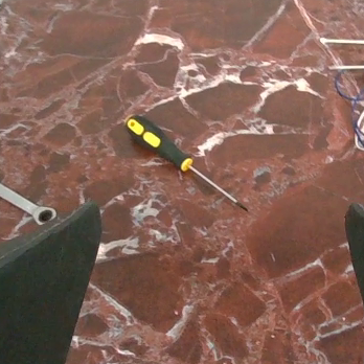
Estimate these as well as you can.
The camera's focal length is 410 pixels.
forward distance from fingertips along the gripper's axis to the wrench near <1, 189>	5.8 inches
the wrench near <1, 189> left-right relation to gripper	Left
